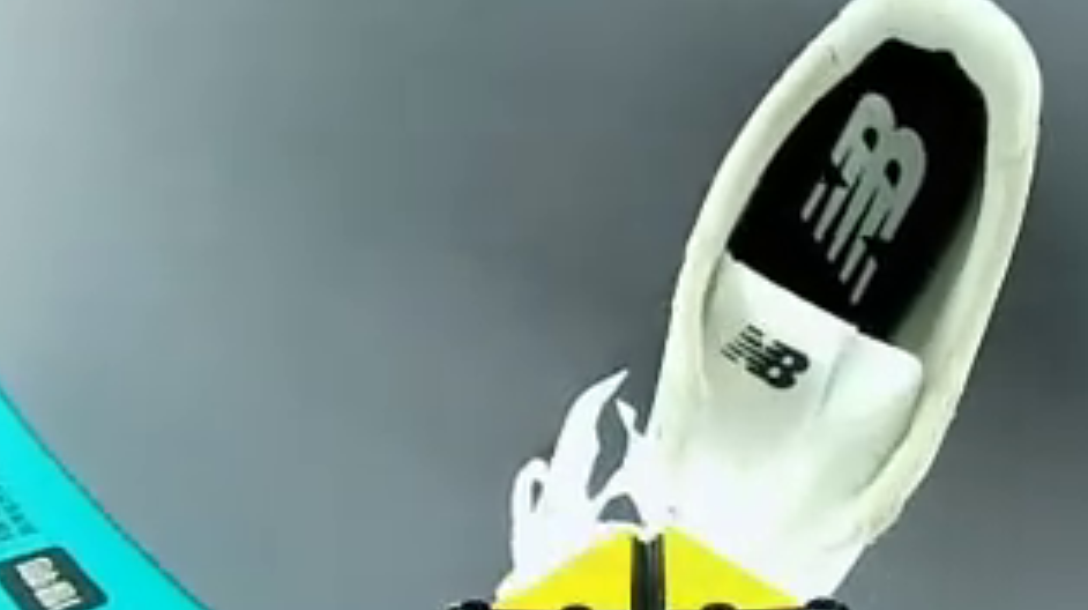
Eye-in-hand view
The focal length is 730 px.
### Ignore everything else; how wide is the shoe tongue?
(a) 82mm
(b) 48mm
(b) 48mm

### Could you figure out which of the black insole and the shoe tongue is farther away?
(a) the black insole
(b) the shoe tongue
(a) the black insole

